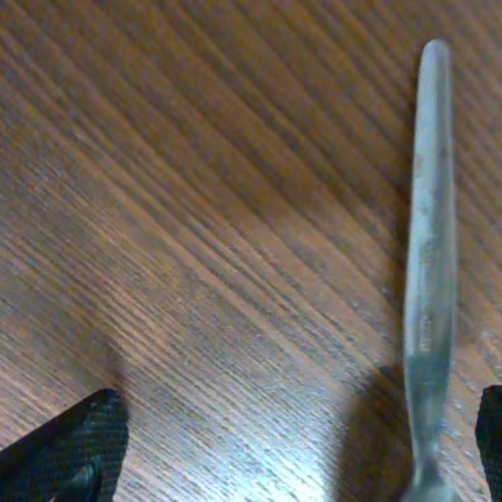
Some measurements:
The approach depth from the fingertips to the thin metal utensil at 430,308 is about 1.7 cm.
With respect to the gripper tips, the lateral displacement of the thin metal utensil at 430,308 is 2.9 cm to the right.
